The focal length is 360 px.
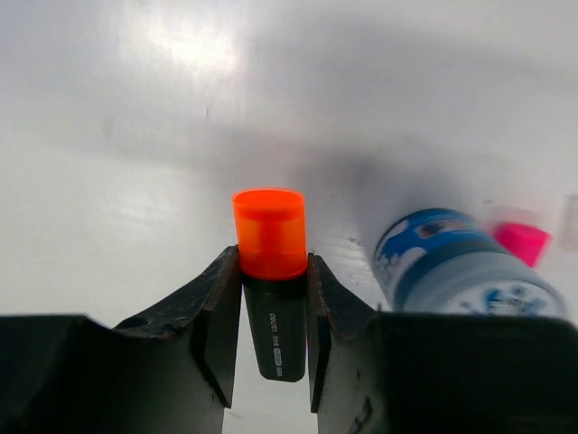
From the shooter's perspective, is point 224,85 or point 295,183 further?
point 295,183

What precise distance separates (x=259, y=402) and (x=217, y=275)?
3.9cm

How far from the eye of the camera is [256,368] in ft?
0.272

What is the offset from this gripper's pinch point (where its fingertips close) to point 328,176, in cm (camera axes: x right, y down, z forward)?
(2.7, -4.0, 3.9)

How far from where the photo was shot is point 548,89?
17.5cm

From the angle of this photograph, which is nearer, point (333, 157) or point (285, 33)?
point (285, 33)

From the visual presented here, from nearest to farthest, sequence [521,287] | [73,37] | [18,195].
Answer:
[521,287] → [73,37] → [18,195]

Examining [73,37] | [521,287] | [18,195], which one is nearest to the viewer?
[521,287]

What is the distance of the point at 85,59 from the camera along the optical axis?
0.534 ft

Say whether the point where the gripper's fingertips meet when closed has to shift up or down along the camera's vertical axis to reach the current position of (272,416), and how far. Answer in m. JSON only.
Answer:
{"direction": "down", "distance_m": 0.119}

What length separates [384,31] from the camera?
0.534ft

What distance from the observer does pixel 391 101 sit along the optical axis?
175 millimetres

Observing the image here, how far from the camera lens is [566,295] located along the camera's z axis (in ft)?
0.735

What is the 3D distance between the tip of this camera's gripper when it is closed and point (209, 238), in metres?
0.064

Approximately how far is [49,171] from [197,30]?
105 mm

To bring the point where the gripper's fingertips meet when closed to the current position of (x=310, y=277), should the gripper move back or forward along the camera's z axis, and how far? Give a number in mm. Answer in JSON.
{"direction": "back", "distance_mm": 22}

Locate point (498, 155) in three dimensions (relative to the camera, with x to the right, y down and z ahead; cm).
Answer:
(11.1, -3.5, 18.7)

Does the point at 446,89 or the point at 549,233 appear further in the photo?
the point at 549,233

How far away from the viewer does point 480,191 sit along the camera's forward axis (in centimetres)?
19.5

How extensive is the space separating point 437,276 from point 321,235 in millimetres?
71

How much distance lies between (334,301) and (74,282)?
18.3 centimetres

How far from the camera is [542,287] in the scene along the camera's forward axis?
139 mm

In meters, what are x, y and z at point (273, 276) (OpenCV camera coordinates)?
(-0.006, 0.020, 0.128)

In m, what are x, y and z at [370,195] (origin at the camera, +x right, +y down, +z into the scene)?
(0.045, -0.013, 0.194)

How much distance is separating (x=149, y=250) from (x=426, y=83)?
0.563ft

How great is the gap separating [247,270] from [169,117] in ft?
0.299

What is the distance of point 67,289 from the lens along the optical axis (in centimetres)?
21.1
